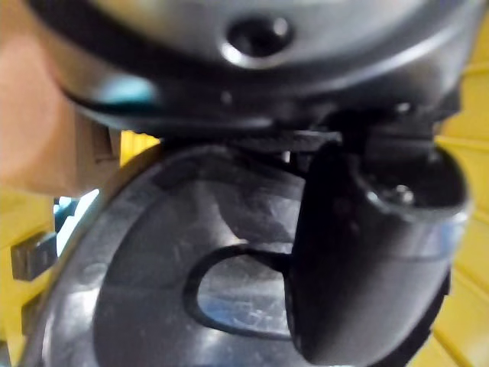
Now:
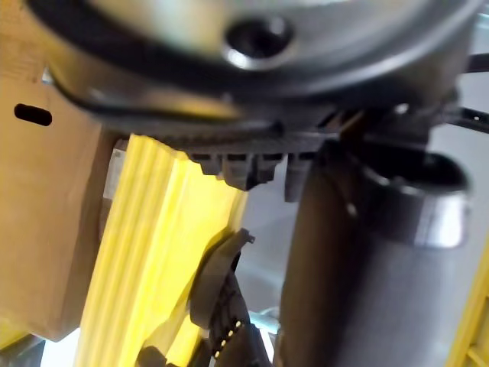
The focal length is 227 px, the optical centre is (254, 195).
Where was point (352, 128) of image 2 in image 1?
on the gripper
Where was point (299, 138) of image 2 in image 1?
on the gripper
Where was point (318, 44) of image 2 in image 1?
moved
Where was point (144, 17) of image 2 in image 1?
moved
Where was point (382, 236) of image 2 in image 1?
on the gripper
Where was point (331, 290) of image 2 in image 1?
on the gripper
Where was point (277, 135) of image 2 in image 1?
on the gripper
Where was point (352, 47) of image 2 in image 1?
moved
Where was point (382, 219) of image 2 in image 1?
on the gripper
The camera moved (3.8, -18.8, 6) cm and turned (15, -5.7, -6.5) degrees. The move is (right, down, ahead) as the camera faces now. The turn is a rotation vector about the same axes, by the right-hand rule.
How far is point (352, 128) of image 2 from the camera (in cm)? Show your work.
In image 1: it moves with the camera, so can't triangulate
Estimated depth ≈ 5.5 cm
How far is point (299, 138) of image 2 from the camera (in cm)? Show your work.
In image 1: it moves with the camera, so can't triangulate
Estimated depth ≈ 6.3 cm
